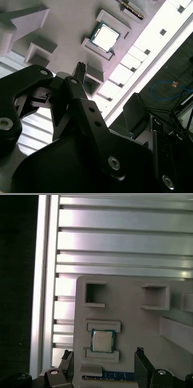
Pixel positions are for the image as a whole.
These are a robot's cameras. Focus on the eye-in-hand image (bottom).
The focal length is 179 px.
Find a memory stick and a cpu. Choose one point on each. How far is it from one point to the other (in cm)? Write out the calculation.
Memory stick: pixel (117, 375), depth ≈ 28.2 cm
Cpu: pixel (103, 340), depth ≈ 28.2 cm
Difference across the image ≈ 6.0 cm
Depth difference = 28.2 − 28.2 = 0.0 cm
Straight-line distance = √(difference across the image² + depth difference²) = √(6.0² + 0.0²) = 6.0 cm
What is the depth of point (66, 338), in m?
0.304
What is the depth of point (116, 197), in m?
0.310
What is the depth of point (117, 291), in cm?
29.9
